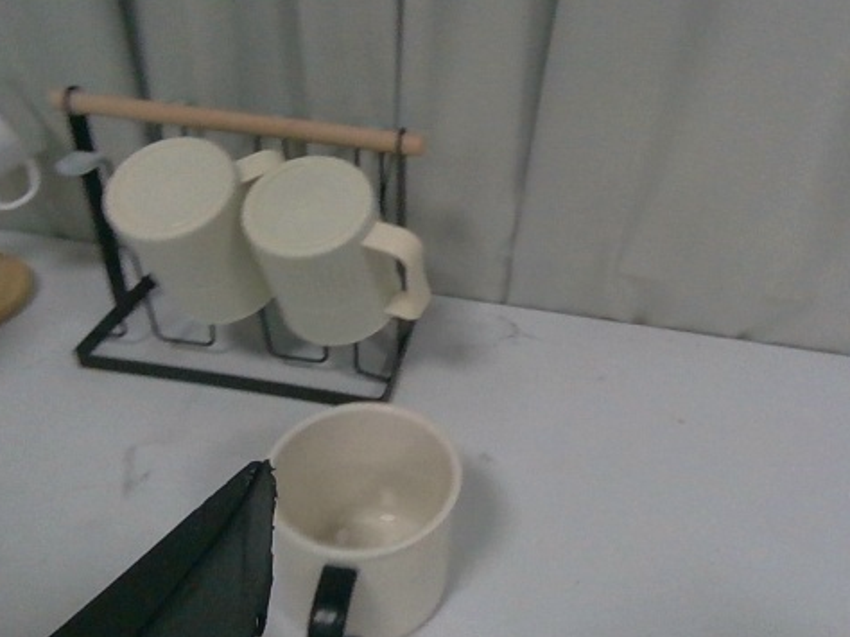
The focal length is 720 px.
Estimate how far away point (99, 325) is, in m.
0.519
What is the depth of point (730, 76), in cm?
44.9
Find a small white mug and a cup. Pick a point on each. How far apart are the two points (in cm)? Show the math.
Small white mug: at (174, 198), depth ≈ 39.8 cm
Cup: at (368, 476), depth ≈ 41.3 cm
Offset across the image ≈ 19.1 cm
Depth offset = 41.3 - 39.8 = 1.5 cm
Total distance = √(offset across the image² + depth offset²) = √(19.1² + 1.5²) = 19.2 cm
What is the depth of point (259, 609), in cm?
9.2
